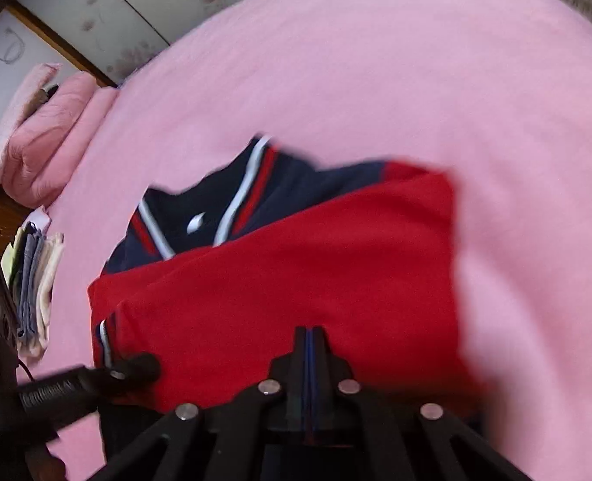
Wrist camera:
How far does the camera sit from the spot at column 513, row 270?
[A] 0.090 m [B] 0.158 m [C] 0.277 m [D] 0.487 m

[A]

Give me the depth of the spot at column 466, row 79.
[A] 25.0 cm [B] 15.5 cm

[B]

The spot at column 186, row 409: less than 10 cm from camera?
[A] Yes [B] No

[A]

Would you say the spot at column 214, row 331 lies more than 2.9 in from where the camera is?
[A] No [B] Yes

[B]

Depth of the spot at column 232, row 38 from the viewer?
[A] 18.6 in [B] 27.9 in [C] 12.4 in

[A]

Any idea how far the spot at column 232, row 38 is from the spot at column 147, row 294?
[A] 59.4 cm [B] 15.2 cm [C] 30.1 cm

[A]

